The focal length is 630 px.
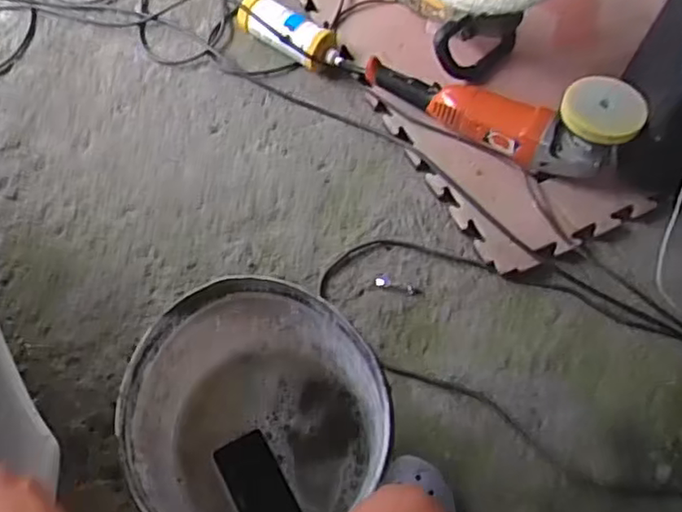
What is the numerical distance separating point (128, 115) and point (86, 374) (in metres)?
0.531

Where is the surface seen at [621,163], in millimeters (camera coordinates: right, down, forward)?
(461, -153, 1059)

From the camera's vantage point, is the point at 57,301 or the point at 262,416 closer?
the point at 262,416

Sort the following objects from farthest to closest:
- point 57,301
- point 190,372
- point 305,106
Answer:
point 305,106 → point 57,301 → point 190,372

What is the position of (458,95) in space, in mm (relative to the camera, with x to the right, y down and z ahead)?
(210, -288, 1143)

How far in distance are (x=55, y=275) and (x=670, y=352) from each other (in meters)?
1.023

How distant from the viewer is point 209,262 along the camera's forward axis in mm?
1109

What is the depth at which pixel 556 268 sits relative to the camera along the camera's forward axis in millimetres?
1069

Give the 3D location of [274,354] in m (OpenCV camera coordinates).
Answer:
(-0.096, 0.142, 0.903)

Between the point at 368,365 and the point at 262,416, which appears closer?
the point at 368,365

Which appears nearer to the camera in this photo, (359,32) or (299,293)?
(299,293)

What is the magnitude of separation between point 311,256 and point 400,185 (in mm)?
220

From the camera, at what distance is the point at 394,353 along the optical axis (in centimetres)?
103.8

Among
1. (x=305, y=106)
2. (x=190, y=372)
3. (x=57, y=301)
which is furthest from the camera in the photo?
(x=305, y=106)

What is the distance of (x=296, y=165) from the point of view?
1.199 m

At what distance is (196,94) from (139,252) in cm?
36.7

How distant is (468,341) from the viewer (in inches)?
40.61

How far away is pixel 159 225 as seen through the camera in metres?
1.145

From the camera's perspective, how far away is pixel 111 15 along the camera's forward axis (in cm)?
137.7

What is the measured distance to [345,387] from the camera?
0.873 m

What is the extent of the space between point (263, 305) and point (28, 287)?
54.1cm

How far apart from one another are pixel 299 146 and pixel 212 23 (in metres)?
0.371

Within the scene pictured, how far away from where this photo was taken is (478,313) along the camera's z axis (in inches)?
41.60
